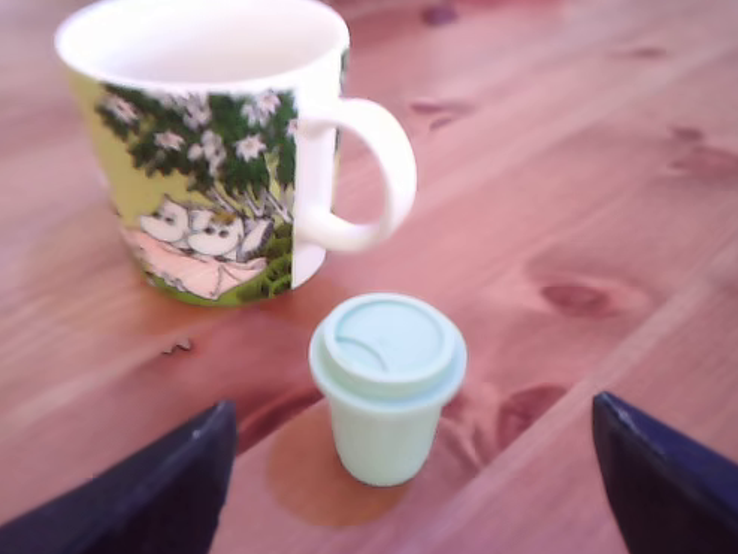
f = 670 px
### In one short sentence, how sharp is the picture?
The picture is soft and slightly blurry, with little fine detail.

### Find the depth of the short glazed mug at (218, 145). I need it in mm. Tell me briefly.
The distance from the camera to the short glazed mug at (218, 145) is 180 millimetres.

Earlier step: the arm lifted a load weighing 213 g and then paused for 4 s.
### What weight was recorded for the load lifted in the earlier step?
It was 213 g.

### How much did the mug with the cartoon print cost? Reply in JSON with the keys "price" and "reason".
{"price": null, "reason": "The photo can't show what the mug cost."}

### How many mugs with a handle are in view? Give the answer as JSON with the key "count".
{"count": 1}

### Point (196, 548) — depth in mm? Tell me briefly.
The camera sees point (196, 548) at a depth of 110 millimetres.

